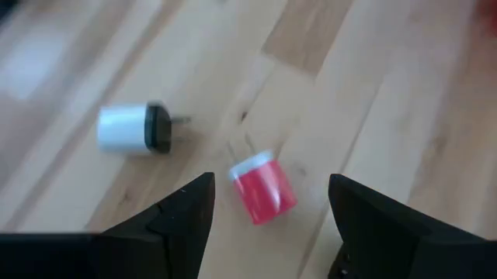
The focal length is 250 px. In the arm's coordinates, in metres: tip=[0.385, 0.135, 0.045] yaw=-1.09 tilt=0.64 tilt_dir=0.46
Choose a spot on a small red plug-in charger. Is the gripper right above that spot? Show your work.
Small red plug-in charger: at (262, 190)
Going straight down, the gripper lands at: (267, 189)
Error right in the picture ≈ -0.003 m
Error up in the picture ≈ -0.001 m
Picture right, in the arm's axes = (cos(yaw), sin(yaw)) = (cos(-1.09), sin(-1.09)) = (0.462, -0.887)
Picture up, in the arm's axes = (-sin(yaw), cos(yaw)) = (0.887, 0.462)
Move = error right · picture right + error up · picture up = -0.003 · (0.462, -0.887) + (-0.001) · (0.887, 0.462) = (-0.002, 0.002) m
Target = tip + move = (0.385, 0.135) + (-0.002, 0.002) = (0.383, 0.137) m
Distance to move = √((-0.002)² + 0.002²) = 0.003 m
Lined up (within 0.02 m)? 0.003 < 0.02, so yes
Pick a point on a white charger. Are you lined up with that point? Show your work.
White charger: at (133, 128)
Going straight down, the gripper lands at: (267, 189)
Error right in the picture ≈ -0.077 m
Error up in the picture ≈ 0.034 m
Picture right, in the arm's axes = (cos(yaw), sin(yaw)) = (cos(-1.09), sin(-1.09)) = (0.462, -0.887)
Picture up, in the arm's axes = (-sin(yaw), cos(yaw)) = (0.887, 0.462)
Move = error right · picture right + error up · picture up = -0.077 · (0.462, -0.887) + 0.034 · (0.887, 0.462) = (-0.005, 0.084) m
Target = tip + move = (0.385, 0.135) + (-0.005, 0.084) = (0.380, 0.219) m
Distance to move = √((-0.005)² + 0.084²) = 0.084 m
Lined up (within 0.02 m)? 0.084 ≥ 0.02, so no
